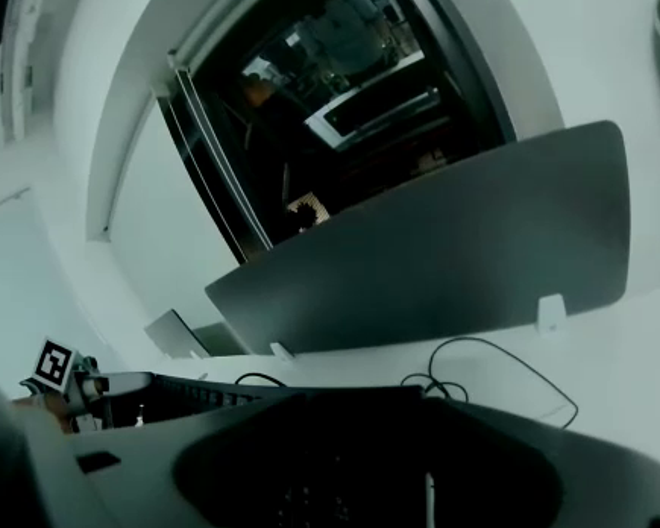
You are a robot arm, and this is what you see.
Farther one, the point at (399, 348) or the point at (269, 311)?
point at (269, 311)

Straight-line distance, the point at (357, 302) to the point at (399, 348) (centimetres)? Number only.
12.3

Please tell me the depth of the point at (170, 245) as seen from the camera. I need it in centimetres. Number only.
94.0

